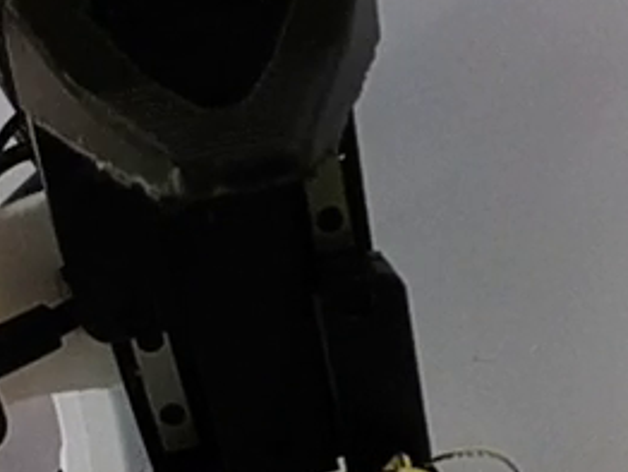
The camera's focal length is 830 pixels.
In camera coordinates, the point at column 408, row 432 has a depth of 18.4 cm.
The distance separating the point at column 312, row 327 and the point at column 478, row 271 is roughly 54.0 cm.
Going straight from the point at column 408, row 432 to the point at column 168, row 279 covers 6.5 cm.
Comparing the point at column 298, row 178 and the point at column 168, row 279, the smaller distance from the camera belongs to the point at column 298, row 178.
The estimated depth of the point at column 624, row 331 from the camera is 71.1 cm.
